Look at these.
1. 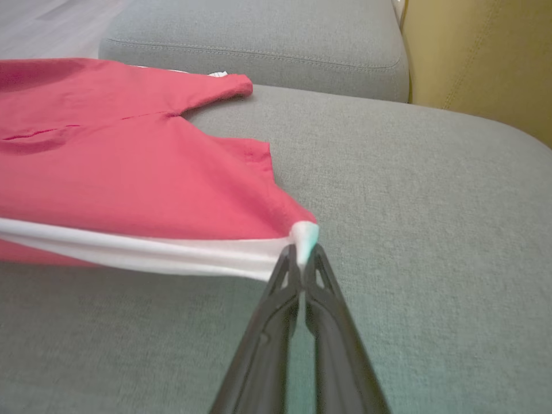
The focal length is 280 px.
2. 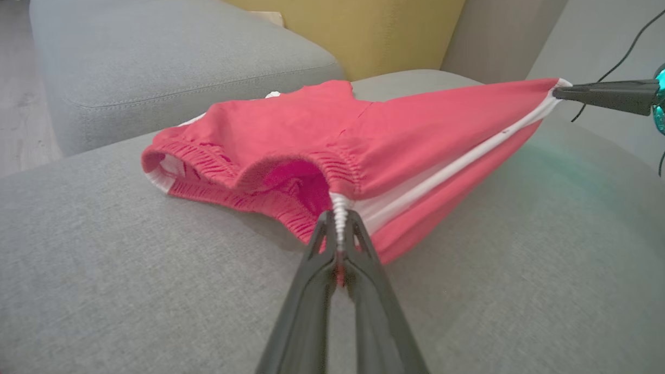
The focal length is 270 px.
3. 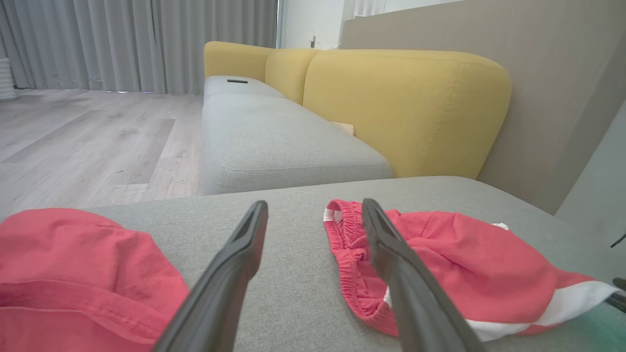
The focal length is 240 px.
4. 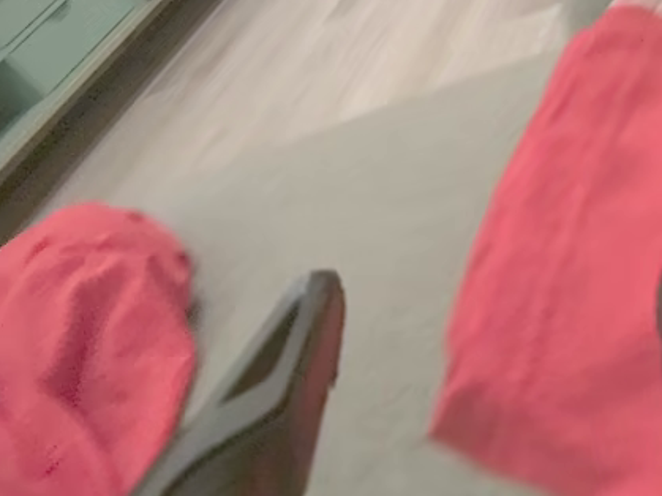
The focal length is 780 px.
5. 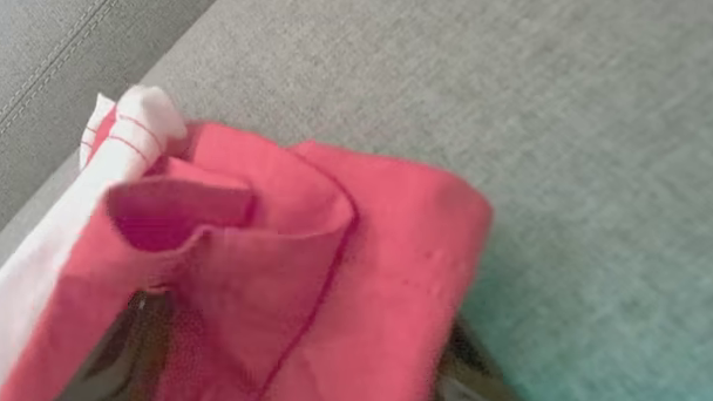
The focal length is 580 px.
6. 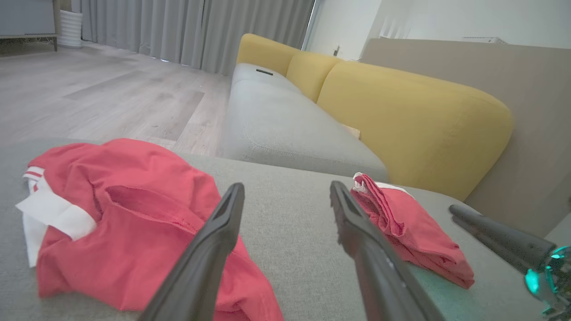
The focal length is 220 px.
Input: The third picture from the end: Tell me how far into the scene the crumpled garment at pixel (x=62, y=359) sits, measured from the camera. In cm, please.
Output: 35.6 centimetres
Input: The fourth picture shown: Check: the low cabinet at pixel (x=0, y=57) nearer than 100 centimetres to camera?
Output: no
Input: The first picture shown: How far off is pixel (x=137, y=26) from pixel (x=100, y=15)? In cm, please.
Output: 130.5 centimetres
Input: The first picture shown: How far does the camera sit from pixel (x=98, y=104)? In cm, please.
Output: 27.5 centimetres
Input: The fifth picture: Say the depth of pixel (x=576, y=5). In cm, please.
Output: 11.5 centimetres
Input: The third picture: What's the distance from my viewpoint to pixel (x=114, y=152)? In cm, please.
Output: 131.6 centimetres
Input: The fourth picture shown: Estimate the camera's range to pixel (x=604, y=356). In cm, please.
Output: 14.4 centimetres
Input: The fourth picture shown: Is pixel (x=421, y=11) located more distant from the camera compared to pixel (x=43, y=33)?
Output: no
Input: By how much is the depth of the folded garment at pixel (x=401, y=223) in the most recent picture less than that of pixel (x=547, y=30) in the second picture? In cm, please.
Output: 47.5 centimetres
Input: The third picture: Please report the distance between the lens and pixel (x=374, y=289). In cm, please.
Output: 22.6 centimetres
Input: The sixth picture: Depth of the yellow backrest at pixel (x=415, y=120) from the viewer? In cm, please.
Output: 78.2 centimetres
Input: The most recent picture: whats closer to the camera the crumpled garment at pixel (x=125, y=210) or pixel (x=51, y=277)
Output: pixel (x=51, y=277)
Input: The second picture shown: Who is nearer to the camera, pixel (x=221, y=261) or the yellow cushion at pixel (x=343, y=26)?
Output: pixel (x=221, y=261)
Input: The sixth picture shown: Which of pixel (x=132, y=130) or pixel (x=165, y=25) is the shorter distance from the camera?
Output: pixel (x=132, y=130)
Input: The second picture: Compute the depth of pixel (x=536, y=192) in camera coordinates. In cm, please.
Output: 25.7 centimetres
